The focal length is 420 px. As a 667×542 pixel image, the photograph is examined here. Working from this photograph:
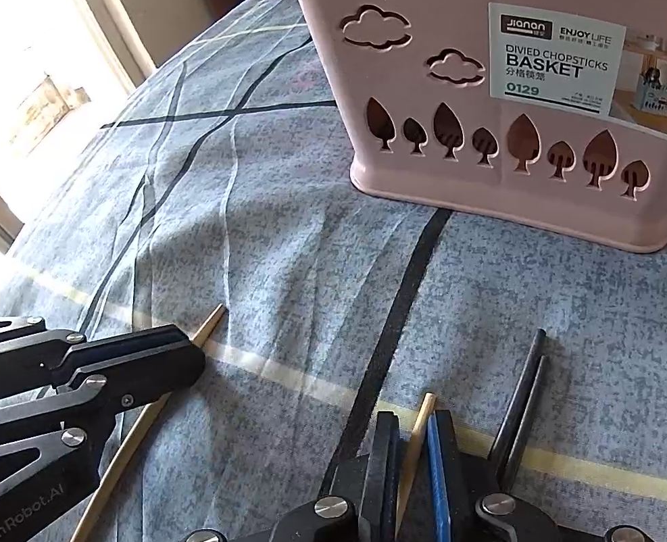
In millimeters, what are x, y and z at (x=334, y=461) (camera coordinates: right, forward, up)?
(-1, 119, -58)

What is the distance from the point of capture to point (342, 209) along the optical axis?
17.8cm

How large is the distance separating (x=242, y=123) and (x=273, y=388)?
0.18 metres

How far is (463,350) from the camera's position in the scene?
0.13 metres

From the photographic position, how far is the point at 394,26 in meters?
0.11

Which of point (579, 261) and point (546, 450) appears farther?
point (579, 261)

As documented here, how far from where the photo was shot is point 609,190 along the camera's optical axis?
122 millimetres

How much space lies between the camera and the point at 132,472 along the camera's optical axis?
0.458 ft

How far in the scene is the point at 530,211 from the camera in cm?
14.8

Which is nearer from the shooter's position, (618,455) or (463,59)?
(618,455)

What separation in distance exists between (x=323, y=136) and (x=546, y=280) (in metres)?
0.14

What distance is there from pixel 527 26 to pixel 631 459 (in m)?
0.13

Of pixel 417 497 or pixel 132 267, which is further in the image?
pixel 132 267

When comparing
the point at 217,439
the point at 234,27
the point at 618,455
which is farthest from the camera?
the point at 234,27

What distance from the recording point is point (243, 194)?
0.20 m

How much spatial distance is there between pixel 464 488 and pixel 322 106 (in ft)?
0.71

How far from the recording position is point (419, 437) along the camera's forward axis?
0.11 meters

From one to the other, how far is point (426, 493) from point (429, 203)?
0.371ft

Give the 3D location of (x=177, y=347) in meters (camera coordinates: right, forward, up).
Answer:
(-0.059, 0.147, -0.027)

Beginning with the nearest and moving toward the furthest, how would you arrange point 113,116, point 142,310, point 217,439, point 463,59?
point 463,59
point 217,439
point 142,310
point 113,116

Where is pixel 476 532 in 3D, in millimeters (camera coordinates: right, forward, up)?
(26, 64, -50)

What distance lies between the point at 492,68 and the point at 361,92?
0.05 m

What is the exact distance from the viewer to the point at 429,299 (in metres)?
0.14
